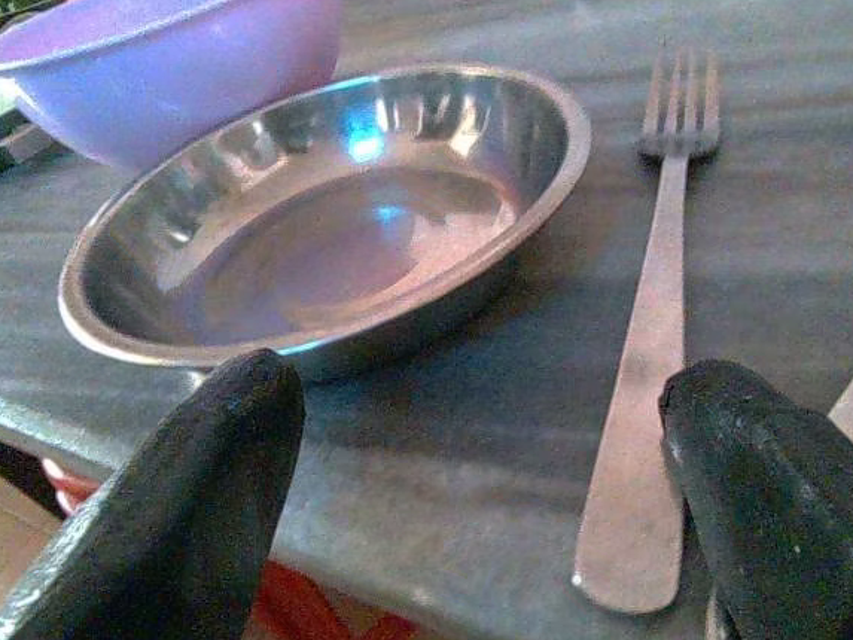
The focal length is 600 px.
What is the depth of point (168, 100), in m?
0.21
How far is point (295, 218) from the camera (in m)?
0.21
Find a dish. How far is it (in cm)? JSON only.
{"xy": [341, 222], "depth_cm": 20.4}
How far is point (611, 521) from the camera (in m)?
0.10
